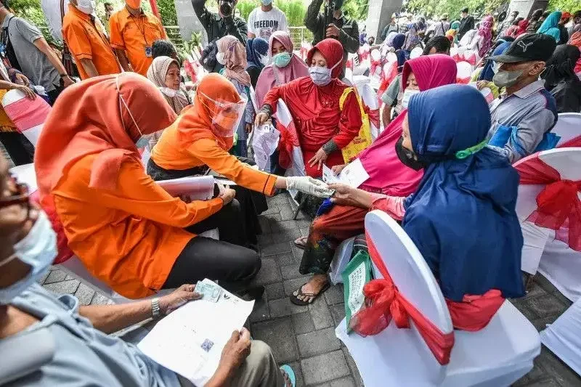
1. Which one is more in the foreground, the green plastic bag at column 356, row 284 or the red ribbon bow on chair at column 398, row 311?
That would be the red ribbon bow on chair.
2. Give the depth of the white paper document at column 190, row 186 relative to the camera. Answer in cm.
The camera is 152.6 centimeters from the white paper document at column 190, row 186.
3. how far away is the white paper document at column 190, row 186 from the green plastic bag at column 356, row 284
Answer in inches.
My estimate is 32.8 inches.
